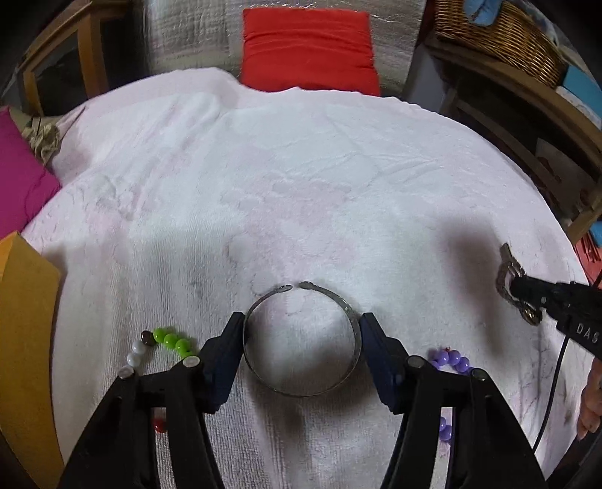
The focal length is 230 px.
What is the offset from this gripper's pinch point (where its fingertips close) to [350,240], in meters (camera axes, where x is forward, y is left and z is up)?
(0.021, -0.034, 0.046)

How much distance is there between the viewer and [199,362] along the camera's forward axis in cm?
7.5

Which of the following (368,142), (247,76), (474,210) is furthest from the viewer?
(247,76)

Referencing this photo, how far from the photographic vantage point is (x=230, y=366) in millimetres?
88

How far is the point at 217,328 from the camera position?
0.12m

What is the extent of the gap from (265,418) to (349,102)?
18.34 inches

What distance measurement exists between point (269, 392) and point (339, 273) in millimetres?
80

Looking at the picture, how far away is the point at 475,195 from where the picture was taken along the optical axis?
0.21 m

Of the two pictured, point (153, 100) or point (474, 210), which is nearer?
point (474, 210)

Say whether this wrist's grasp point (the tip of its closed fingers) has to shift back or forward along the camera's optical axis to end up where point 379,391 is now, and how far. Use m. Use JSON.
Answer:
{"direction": "back", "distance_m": 0.051}

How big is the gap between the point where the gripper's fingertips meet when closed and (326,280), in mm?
27

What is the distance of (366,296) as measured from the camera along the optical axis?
13.1cm

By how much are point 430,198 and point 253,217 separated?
159 mm

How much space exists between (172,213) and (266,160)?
0.333 ft

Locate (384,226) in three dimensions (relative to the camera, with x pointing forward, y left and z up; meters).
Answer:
(0.161, -0.062, 0.023)

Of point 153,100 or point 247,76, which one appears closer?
point 153,100

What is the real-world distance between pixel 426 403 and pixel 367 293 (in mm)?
83

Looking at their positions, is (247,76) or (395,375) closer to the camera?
(395,375)

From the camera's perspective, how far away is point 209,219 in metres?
0.16

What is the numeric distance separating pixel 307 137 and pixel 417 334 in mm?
233

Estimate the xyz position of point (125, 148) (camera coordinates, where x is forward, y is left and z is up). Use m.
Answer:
(0.259, 0.279, 0.175)

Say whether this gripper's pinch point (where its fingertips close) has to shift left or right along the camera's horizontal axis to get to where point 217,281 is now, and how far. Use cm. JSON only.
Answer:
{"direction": "left", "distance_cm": 5.0}

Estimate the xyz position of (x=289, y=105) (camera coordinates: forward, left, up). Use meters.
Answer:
(0.325, 0.018, 0.255)

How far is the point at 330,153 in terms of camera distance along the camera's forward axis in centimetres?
22.0

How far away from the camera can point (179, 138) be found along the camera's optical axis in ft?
0.81

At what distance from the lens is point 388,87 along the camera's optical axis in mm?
660

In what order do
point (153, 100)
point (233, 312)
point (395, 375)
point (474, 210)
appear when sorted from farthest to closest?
point (153, 100) > point (474, 210) > point (233, 312) > point (395, 375)
